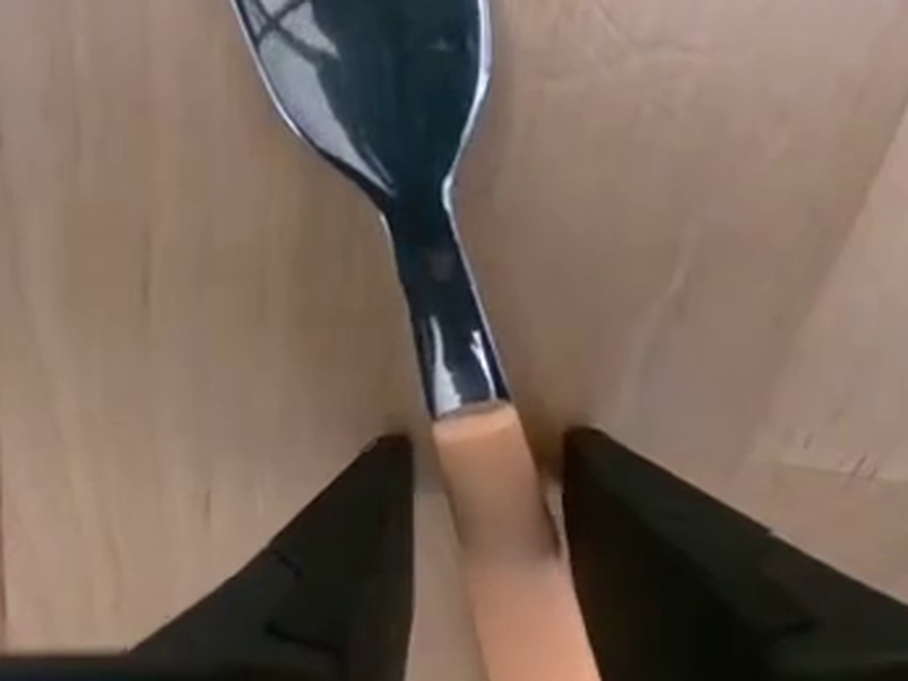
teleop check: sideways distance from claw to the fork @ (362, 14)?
left by 15 mm
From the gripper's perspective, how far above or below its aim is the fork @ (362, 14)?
up by 56 mm
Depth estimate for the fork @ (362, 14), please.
78 mm
